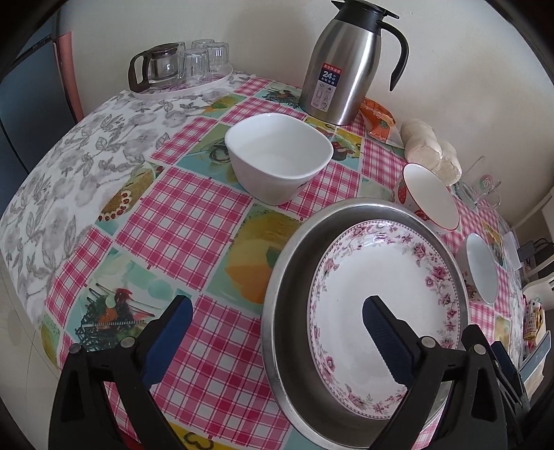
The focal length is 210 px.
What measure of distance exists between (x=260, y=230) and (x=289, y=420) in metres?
0.18

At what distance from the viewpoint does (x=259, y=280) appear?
0.668 ft

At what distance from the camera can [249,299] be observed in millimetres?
193

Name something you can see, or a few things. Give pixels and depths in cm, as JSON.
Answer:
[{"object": "table", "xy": [194, 214], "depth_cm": 22.5}]

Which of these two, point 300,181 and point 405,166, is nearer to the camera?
point 300,181

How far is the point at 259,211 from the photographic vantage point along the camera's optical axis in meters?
0.24

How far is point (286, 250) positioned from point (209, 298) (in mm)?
90

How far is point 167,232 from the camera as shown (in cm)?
20.9

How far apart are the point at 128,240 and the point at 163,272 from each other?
0.06m

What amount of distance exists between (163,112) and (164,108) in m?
0.02

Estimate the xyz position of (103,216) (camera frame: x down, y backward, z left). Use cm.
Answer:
(-2.7, -20.1, 21.6)

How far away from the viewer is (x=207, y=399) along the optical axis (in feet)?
0.46

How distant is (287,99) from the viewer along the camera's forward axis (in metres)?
0.39

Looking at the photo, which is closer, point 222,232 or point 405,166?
point 222,232

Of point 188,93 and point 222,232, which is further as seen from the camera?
point 188,93

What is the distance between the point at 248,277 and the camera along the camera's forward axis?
20.3 centimetres

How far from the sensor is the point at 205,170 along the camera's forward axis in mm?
258

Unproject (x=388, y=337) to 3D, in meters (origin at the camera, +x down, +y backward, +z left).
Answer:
(0.045, -0.079, -0.051)
